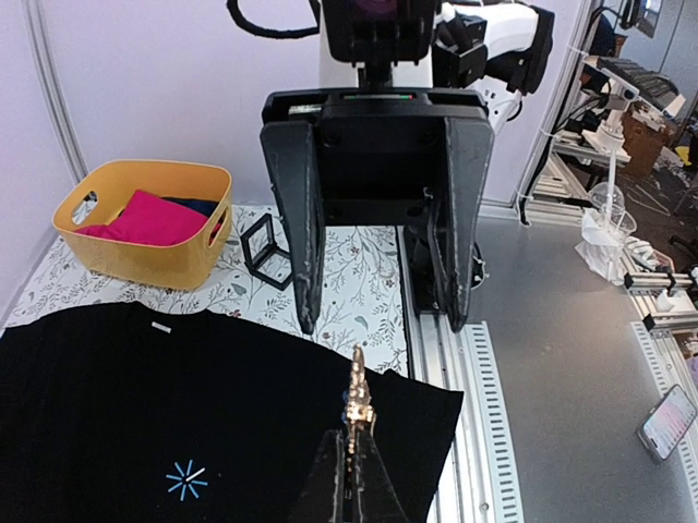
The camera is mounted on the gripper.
**I'm wondering how far point 170,104 is from point 337,31.
[A] 16.7 centimeters
[B] 33.3 centimeters
[C] 8.4 centimeters
[D] 66.3 centimeters**
[D] 66.3 centimeters

**how far away is point 260,312 from point 633,150
[A] 351.5 centimeters
[B] 535.1 centimeters
[C] 151.7 centimeters
[D] 230.9 centimeters**
[A] 351.5 centimeters

**What's the distance to point 633,150 from the camera position?
[A] 255.1 centimeters
[B] 413.0 centimeters**
[A] 255.1 centimeters

